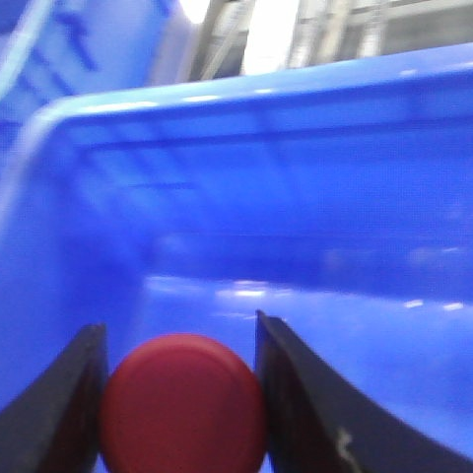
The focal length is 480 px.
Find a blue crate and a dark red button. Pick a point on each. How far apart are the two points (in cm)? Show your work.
Blue crate: at (316, 196), depth ~ 30.8 cm
Dark red button: at (182, 408), depth ~ 9.9 cm
Difference across the image ~ 10.5 cm
Depth difference = 30.8 - 9.9 = 20.9 cm
Straight-line distance = sqrt(difference across the image**2 + depth difference**2) = sqrt(10.5**2 + 20.9**2) = 23.4 cm
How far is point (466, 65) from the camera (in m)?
0.199
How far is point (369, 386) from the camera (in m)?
0.304
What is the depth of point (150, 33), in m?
0.523
